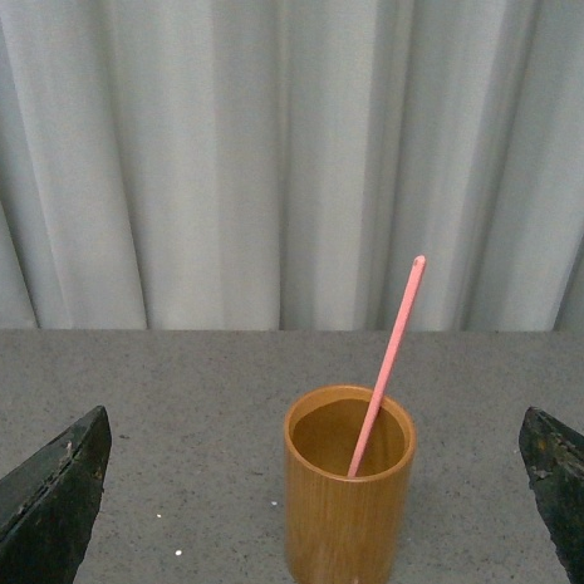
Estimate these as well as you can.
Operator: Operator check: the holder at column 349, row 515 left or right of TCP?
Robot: Right.
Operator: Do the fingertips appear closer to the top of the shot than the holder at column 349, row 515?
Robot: Yes.
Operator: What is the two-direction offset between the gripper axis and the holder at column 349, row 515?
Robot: Right 4.1 cm, down 17.9 cm.
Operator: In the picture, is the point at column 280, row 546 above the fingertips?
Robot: No.
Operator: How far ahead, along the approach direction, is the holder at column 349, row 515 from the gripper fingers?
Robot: 11.4 cm.
